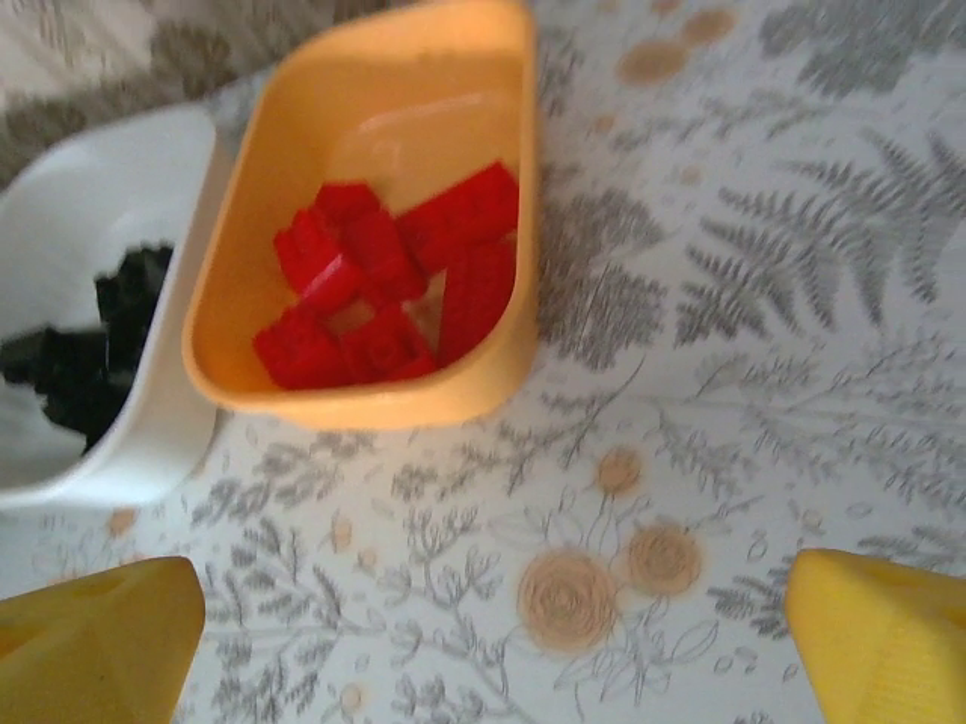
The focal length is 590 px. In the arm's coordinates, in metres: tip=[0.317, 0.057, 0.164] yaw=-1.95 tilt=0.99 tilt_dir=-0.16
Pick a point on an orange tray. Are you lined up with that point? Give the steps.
Orange tray: at (378, 400)
Going straight down, the gripper lands at: (618, 647)
Gap right in the picture: about -0.071 m
Gap up in the picture: about 0.084 m
Picture right, in the arm's axes = (cos(yaw), sin(yaw)) = (cos(-1.95), sin(-1.95)) = (-0.370, -0.929)
Picture up, in the arm's axes = (-sin(yaw), cos(yaw)) = (0.929, -0.370)
Move = gap right * picture right + gap up * picture up = -0.071 * (-0.370, -0.929) + 0.084 * (0.929, -0.370) = (0.104, 0.035) m
Target = tip + move = (0.317, 0.057) + (0.104, 0.035) = (0.421, 0.092) m
Length of the move = sqrt(0.104^2 + 0.035^2) = 0.110 m
Lined up (within 0.02 m)? 0.110 >= 0.02, so no
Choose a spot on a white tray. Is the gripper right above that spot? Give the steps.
White tray: at (151, 438)
Going straight down, the gripper lands at: (618, 647)
Gap right in the picture: about -0.195 m
Gap up in the picture: about 0.090 m
Picture right, in the arm's axes = (cos(yaw), sin(yaw)) = (cos(-1.95), sin(-1.95)) = (-0.370, -0.929)
Picture up, in the arm's axes = (-sin(yaw), cos(yaw)) = (0.929, -0.370)
Move = gap right * picture right + gap up * picture up = -0.195 * (-0.370, -0.929) + 0.090 * (0.929, -0.370) = (0.156, 0.148) m
Target = tip + move = (0.317, 0.057) + (0.156, 0.148) = (0.473, 0.205) m
Length of the move = sqrt(0.156^2 + 0.148^2) = 0.215 m
Lined up (within 0.02 m)? 0.215 >= 0.02, so no
